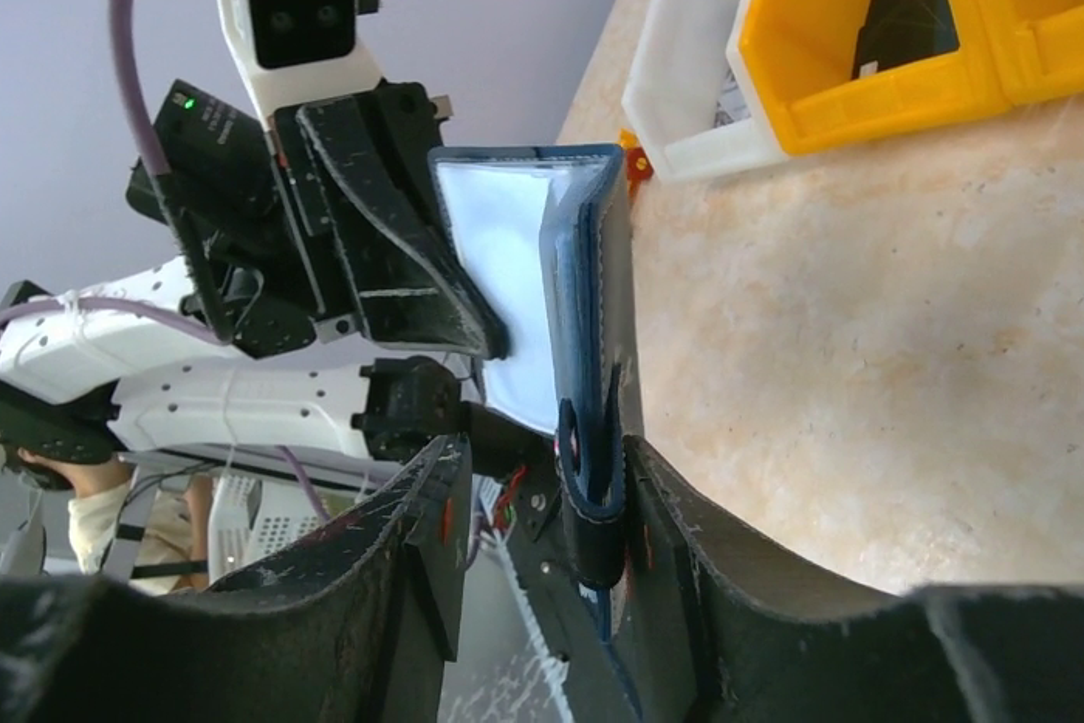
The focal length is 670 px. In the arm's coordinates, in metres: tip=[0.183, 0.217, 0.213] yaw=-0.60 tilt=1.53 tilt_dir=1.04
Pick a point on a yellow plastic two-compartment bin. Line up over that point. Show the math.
Yellow plastic two-compartment bin: at (1077, 42)
Going straight down, the gripper lands at: (1029, 589)
Offset right in the picture ≈ 0.107 m
Offset up in the picture ≈ 0.154 m
Picture right, in the arm's axes = (cos(yaw), sin(yaw)) = (cos(-0.60), sin(-0.60)) = (0.825, -0.565)
Picture up, in the arm's axes = (-sin(yaw), cos(yaw)) = (0.565, 0.825)
Move = offset right × picture right + offset up × picture up = 0.107 × (0.825, -0.565) + 0.154 × (0.565, 0.825) = (0.175, 0.067) m
Goal = tip + move = (0.183, 0.217) + (0.175, 0.067) = (0.358, 0.284) m
Distance to move = √(0.175² + 0.067²) = 0.187 m
Already lined up (within 0.02 m)? 0.187 ≥ 0.02, so no
